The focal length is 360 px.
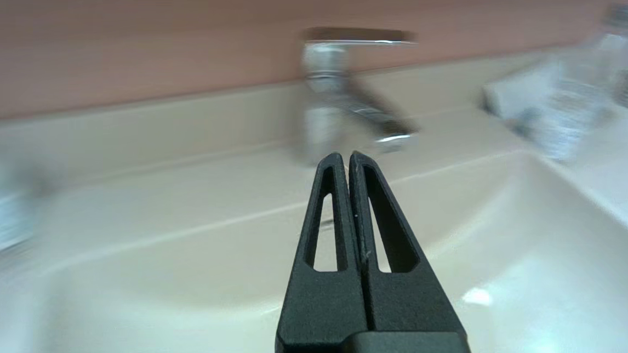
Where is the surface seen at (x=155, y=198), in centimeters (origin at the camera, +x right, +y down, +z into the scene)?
(-18.2, 2.5, 40.8)

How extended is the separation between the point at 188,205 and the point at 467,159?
1.183 feet

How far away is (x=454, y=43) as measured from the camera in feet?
1.62

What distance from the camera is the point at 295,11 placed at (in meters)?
0.40

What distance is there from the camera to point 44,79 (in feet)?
1.15

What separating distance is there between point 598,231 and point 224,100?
0.47m

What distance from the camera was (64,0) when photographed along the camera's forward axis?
12.55 inches

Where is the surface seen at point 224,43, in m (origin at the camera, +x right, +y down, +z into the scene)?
(-0.099, -0.146, 0.393)

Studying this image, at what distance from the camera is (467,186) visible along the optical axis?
484 millimetres

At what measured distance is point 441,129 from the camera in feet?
1.74

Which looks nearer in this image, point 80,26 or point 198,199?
point 80,26

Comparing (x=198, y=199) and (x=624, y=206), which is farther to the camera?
(x=624, y=206)

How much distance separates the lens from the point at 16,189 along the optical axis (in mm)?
349

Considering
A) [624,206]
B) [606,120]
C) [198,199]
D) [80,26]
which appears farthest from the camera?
[606,120]

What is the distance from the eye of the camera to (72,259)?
34.2 centimetres

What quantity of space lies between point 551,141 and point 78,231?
1.947 feet

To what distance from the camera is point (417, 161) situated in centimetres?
47.3

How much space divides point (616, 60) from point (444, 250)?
12.21 inches

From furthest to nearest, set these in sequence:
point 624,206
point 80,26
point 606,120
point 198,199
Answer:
point 606,120 → point 624,206 → point 198,199 → point 80,26

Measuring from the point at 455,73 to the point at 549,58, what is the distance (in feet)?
0.52

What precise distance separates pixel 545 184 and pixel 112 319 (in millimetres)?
536

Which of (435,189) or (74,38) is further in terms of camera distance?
(435,189)

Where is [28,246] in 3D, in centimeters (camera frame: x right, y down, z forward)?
(-29.5, 7.3, 36.3)
